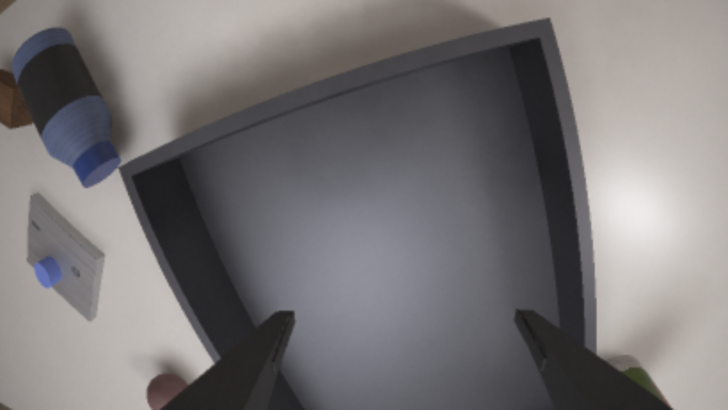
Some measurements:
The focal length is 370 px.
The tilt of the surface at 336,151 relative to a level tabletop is 0°.
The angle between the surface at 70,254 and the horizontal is 0°.
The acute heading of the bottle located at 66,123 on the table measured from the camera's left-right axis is 55°.
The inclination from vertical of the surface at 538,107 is 0°.
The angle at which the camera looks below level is 71°.
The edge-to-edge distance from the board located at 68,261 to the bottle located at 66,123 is 6.8 cm.
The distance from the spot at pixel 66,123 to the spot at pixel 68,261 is 13.7 cm.
